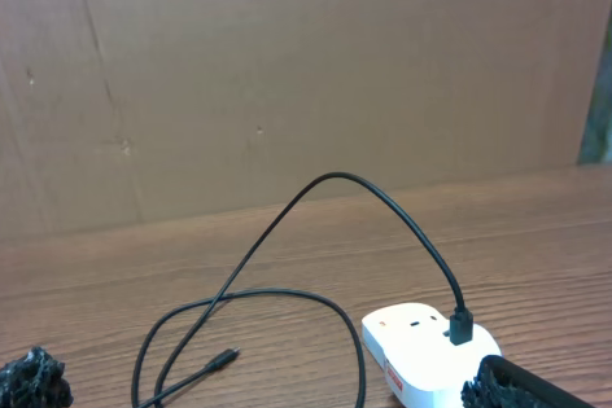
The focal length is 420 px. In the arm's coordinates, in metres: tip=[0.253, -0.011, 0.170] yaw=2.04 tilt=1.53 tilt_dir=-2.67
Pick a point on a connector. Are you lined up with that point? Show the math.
Connector: at (462, 317)
Where the gripper would land, going straight down: below the image
Error right in the image ≈ 0.103 m
Error up in the image ≈ 0.134 m
Image right, in the arm's axes = (cos(yaw), sin(yaw)) = (cos(2.04), sin(2.04)) = (-0.452, 0.892)
Image up, in the arm's axes = (-sin(yaw), cos(yaw)) = (-0.892, -0.452)
Move = error right · image right + error up · image up = 0.103 · (-0.452, 0.892) + 0.134 · (-0.892, -0.452) = (-0.166, 0.031) m
New position = tip + move = (0.253, -0.011) + (-0.166, 0.031) = (0.087, 0.020) m
Length of the move = √((-0.166)² + 0.031²) = 0.169 m
Lined up (within 0.02 m)? 0.169 ≥ 0.02, so no
